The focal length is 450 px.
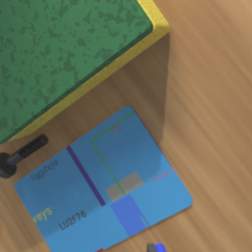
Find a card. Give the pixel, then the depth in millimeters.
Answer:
(101, 189), 229 millimeters

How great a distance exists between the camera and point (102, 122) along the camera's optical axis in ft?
0.730

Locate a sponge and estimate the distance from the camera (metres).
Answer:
[51,29], 0.191 metres

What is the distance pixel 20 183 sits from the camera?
248 millimetres

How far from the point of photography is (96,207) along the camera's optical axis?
232 millimetres

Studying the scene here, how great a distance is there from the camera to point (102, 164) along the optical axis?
8.92 inches

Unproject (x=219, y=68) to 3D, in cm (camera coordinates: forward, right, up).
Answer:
(19.9, 4.0, 2.5)

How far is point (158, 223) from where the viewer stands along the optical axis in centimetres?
22.2

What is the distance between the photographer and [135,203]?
224 mm

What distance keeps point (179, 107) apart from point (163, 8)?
4.5cm

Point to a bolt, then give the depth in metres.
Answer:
(10, 163), 0.237 metres

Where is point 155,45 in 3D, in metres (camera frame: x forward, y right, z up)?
(0.207, 0.013, 0.036)

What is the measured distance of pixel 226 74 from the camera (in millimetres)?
198

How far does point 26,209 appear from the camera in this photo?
250mm
